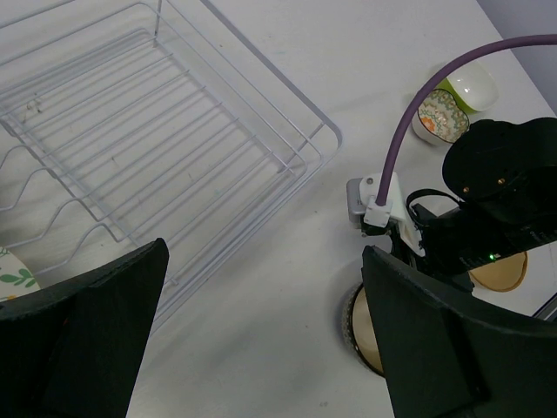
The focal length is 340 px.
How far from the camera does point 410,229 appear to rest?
0.982 ft

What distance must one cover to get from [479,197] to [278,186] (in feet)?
0.83

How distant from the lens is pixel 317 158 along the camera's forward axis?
1.543 ft

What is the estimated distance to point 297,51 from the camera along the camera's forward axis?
1.705ft

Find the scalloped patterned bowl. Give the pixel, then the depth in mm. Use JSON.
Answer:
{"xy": [438, 117], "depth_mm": 557}

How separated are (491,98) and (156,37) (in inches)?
21.10

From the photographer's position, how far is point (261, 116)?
1.522 feet

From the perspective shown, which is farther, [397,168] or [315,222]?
[397,168]

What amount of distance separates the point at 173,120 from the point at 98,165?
0.339ft

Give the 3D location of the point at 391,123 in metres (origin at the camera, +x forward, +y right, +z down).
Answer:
(0.534, 0.179, -0.138)

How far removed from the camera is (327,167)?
47.1cm

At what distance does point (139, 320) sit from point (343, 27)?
589mm

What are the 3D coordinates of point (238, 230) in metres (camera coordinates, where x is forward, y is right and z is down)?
(0.405, -0.046, 0.023)

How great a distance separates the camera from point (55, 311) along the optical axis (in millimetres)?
76

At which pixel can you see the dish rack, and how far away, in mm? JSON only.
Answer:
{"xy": [174, 157], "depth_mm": 407}

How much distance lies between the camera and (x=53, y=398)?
7.6 cm

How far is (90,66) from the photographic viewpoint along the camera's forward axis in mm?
409

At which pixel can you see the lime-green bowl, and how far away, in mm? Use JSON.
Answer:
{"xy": [473, 85], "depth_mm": 573}

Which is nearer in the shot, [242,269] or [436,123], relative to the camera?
[242,269]

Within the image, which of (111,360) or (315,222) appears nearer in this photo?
(111,360)
